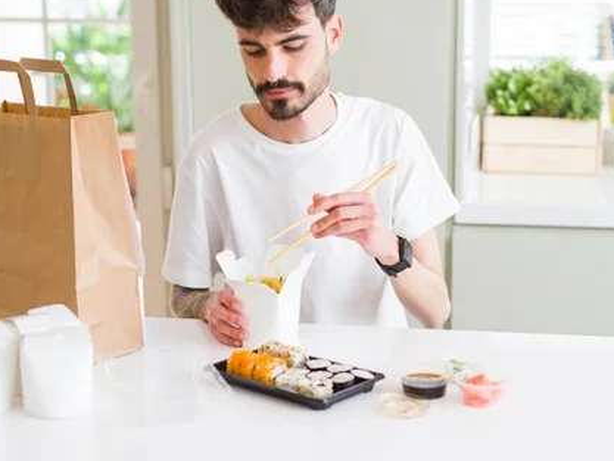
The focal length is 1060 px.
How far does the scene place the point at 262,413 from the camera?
1.44 m

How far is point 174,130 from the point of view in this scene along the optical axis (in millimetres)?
2919

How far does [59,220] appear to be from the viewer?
1.56 meters

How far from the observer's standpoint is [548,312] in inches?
110

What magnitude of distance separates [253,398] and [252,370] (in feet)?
0.14

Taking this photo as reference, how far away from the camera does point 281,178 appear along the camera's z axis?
2.09 m

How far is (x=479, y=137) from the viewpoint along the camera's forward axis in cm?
347

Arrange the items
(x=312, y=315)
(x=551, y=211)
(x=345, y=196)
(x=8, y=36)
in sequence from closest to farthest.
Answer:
(x=345, y=196)
(x=312, y=315)
(x=551, y=211)
(x=8, y=36)

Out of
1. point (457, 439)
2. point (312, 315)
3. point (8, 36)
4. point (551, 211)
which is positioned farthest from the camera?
point (8, 36)

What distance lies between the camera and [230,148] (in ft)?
6.93

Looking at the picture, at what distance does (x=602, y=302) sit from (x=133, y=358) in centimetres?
152

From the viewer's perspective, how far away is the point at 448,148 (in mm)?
2789

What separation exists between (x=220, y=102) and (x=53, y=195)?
1.38 m

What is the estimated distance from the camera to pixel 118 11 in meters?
3.21

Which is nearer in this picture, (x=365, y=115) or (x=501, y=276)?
(x=365, y=115)

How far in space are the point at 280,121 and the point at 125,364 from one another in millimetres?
640

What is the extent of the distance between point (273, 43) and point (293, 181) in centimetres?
30

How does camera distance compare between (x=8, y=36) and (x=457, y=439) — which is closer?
(x=457, y=439)

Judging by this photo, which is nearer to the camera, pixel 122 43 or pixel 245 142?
pixel 245 142

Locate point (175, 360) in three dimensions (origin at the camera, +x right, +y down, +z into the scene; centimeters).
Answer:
(-21, 20, 168)

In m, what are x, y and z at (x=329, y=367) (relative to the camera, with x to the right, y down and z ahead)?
(0.03, 0.20, 1.54)

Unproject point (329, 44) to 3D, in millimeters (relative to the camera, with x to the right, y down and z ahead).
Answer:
(42, -355, 2032)

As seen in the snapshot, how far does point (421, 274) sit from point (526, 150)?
52.7 inches
